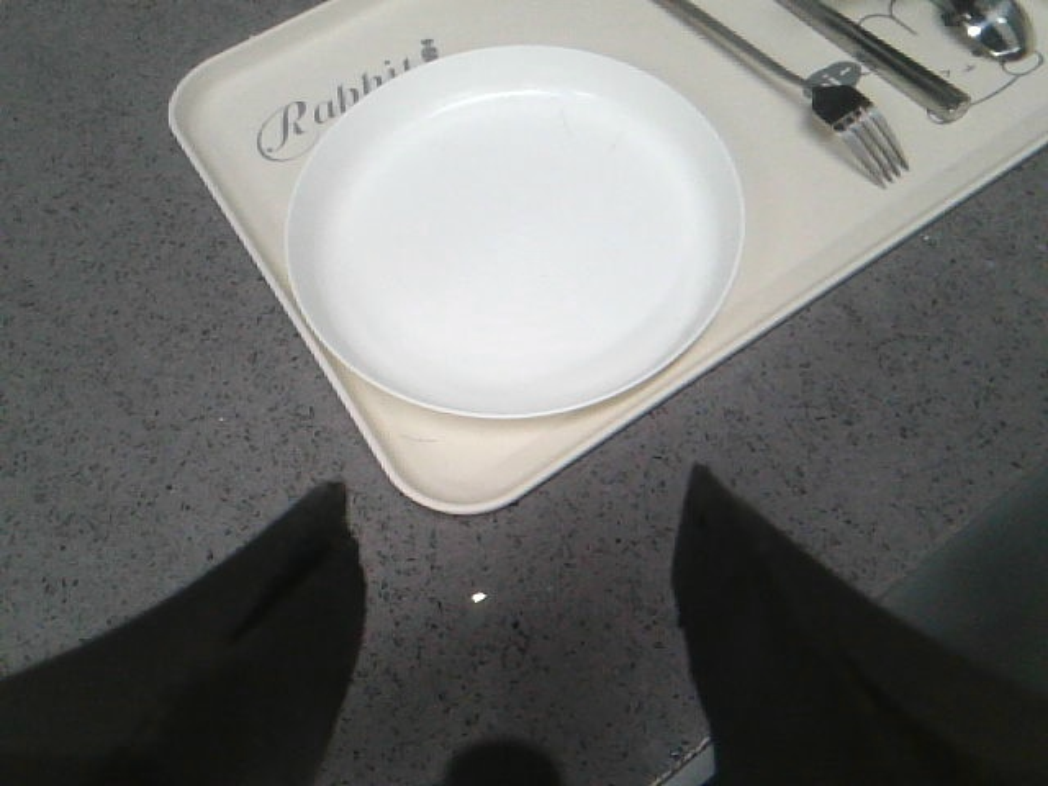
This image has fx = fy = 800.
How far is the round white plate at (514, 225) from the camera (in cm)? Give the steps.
Physical size: about 18.0 cm
Edge pixels: (289, 231), (742, 231)
Apparent size = 742 - 289 = 453 px
Depth = focal length * physical size / apparent size = 800 * 18.0 / 453 = 31.8 cm
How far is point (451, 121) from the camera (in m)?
0.367
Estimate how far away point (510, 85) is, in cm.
36.9
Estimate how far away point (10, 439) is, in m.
0.312
